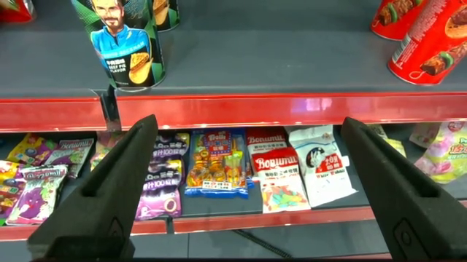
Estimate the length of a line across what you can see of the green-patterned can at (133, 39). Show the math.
Real size ≈ 6.1 cm
Opposite edges: (94, 47), (157, 35)
Size in the image = √((157 − 94)² + (47 − 35)²) = 64 px
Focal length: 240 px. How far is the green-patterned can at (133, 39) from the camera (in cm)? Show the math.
Depth = focal length × real size / size in the image = 240 × 6.1 / 64 = 22.9 cm
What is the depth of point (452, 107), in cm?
30.3
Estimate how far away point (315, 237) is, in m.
0.96
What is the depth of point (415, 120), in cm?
30.6
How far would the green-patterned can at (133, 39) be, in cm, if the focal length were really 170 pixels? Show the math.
Depth = focal length × real size / size in the image = 170 × 6.1 / 64 = 16.2 cm
